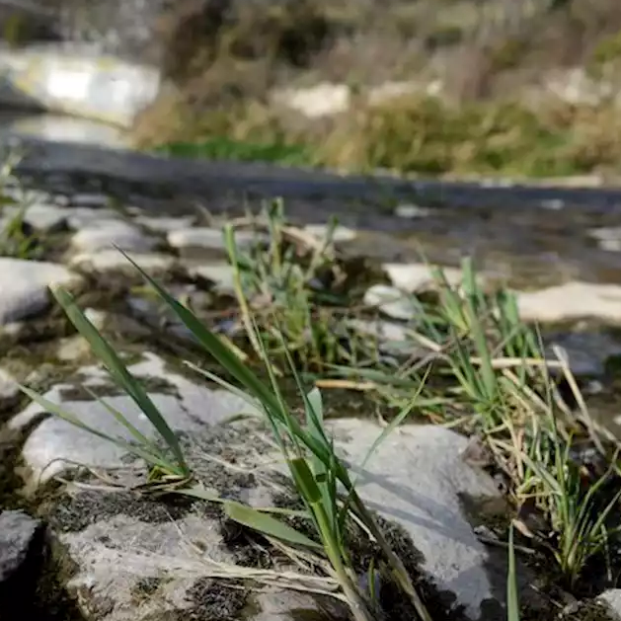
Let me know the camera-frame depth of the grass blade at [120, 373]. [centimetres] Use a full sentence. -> The camera's distance to the grass blade at [120, 373] comes out to 67.7 centimetres.
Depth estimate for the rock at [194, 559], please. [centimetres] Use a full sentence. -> Seen from the camera, the rock at [194, 559] lies at a depth of 67.8 centimetres.
